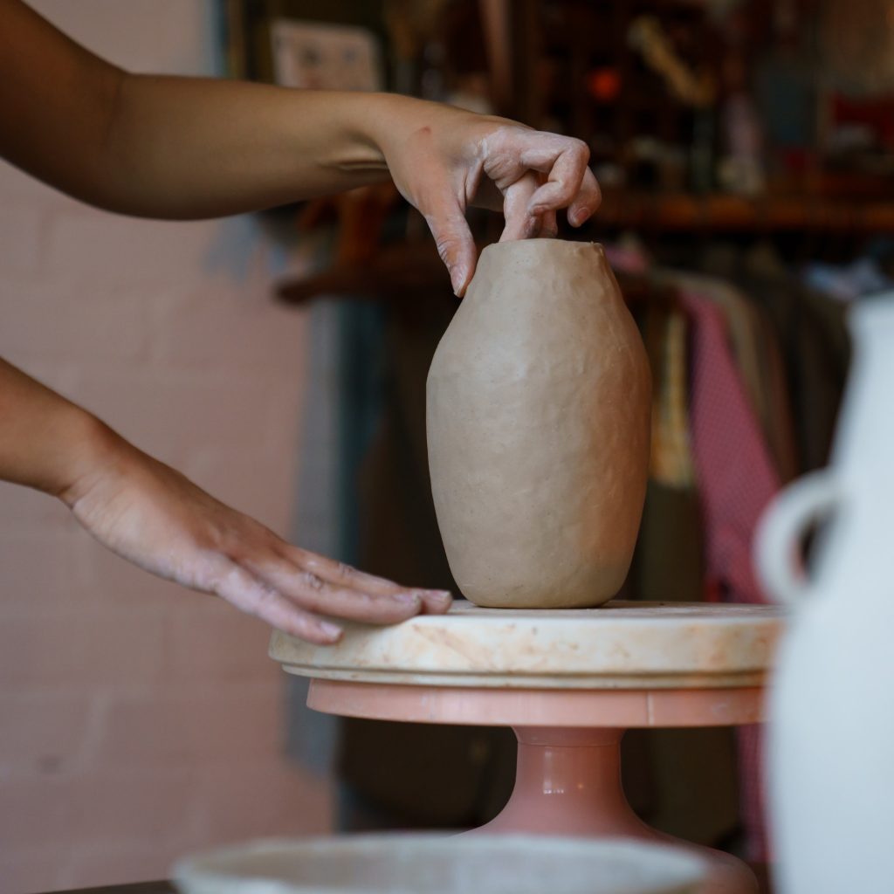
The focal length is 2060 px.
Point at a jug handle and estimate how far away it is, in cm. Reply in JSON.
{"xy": [790, 532], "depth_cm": 72.4}
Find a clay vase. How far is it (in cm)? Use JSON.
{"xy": [539, 429], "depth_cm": 107.1}
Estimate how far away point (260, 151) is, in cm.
124.0
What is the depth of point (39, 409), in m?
0.994
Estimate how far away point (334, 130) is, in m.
1.204
